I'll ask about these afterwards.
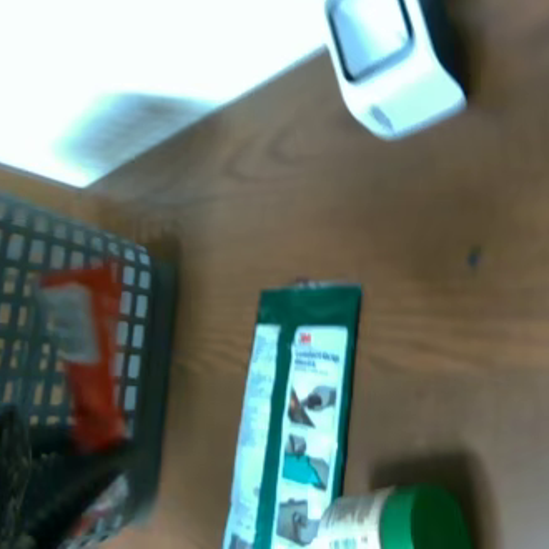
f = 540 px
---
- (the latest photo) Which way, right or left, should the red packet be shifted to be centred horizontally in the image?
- Right
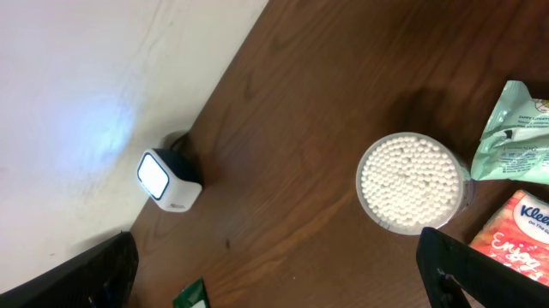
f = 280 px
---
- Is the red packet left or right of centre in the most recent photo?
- Right
